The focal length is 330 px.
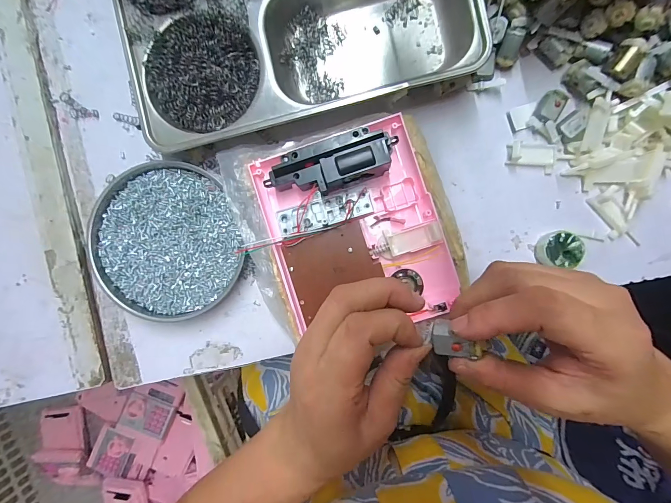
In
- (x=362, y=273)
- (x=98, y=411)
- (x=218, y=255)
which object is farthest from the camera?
(x=98, y=411)

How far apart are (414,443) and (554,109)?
0.316 metres

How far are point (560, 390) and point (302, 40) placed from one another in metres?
0.317

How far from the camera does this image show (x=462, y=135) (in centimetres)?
30.5

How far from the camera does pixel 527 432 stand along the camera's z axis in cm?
35.4

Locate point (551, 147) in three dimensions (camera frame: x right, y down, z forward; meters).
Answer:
(0.192, -0.093, 0.297)

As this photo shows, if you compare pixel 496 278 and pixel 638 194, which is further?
pixel 638 194

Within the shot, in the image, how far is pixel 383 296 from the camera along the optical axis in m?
0.180

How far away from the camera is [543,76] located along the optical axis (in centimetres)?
30.2

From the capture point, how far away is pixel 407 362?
18.5 cm

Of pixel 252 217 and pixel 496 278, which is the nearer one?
pixel 496 278

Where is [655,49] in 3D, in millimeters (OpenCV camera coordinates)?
(253, -160, 263)

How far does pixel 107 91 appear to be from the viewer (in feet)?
1.020

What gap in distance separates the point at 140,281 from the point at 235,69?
0.201 metres

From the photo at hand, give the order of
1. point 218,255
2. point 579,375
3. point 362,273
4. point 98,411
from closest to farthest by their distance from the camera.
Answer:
point 579,375, point 362,273, point 218,255, point 98,411

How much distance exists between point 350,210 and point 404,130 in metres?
0.077

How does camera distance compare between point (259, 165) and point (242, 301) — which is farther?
point (242, 301)

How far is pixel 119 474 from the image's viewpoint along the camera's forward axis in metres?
0.899

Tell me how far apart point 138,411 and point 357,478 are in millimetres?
796

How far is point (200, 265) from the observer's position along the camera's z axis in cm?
30.4

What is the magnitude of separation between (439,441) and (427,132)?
277 millimetres

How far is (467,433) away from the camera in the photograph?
0.301 meters

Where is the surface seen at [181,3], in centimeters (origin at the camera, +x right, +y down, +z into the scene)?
(-12.4, -19.9, 26.8)
